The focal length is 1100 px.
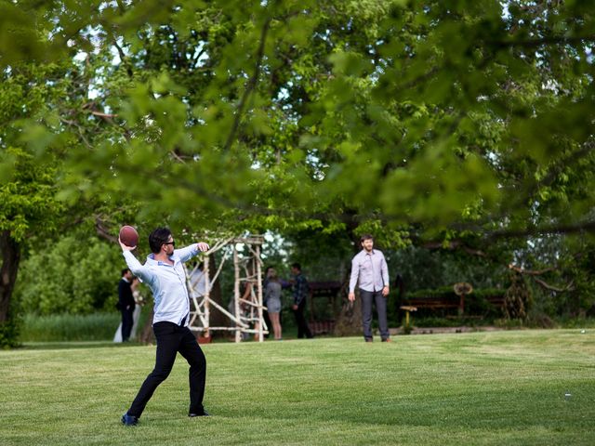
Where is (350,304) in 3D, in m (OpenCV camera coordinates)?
(1.64, 2.50, 33.62)

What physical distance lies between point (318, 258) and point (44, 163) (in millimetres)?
33003

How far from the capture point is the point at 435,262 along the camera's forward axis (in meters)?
43.6

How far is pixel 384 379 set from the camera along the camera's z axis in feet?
44.4

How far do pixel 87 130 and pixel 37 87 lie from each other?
1962 mm

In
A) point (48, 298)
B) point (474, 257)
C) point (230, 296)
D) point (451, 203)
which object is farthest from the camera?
point (48, 298)

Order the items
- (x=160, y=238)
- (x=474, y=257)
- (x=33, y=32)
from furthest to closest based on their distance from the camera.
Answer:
1. (x=474, y=257)
2. (x=160, y=238)
3. (x=33, y=32)

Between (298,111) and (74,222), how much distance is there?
7629 mm

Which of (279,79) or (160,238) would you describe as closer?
(160,238)

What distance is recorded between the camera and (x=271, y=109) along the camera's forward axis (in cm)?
2484

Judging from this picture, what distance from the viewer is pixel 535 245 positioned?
37656 millimetres

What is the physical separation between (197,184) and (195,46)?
28377 millimetres

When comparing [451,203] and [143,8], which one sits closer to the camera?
[451,203]

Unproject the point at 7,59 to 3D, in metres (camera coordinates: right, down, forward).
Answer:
(-1.38, -0.78, 5.21)

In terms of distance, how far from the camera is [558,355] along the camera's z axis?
1741 cm

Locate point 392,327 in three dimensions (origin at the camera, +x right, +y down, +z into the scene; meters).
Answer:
(3.10, 3.40, 35.59)

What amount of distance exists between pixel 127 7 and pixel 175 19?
11.3 inches

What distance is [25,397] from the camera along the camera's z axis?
1279 cm

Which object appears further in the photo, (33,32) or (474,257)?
(474,257)

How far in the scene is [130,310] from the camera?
3155 centimetres

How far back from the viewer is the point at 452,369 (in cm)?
1462

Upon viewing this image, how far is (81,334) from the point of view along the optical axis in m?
43.3

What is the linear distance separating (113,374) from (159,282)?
5.90m
